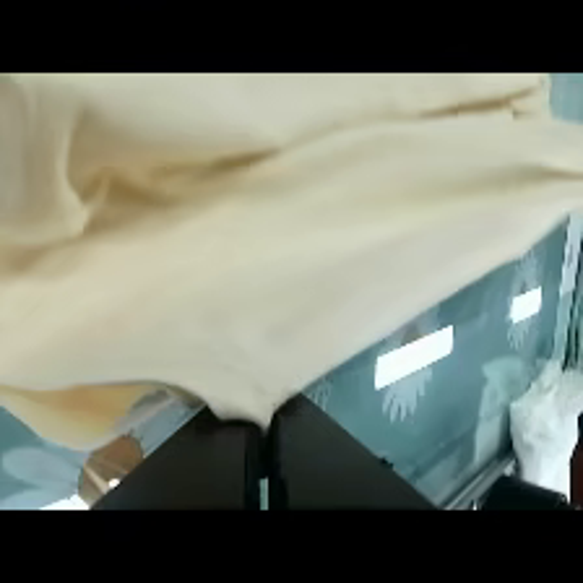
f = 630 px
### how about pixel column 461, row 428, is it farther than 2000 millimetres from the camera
No

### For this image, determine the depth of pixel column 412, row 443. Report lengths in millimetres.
~565 millimetres

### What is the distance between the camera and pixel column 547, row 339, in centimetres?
~89.2 centimetres

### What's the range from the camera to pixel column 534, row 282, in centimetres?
~80.1 centimetres

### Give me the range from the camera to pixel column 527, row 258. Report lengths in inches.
~30.0 inches

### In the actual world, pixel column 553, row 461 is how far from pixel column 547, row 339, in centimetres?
~17.1 centimetres

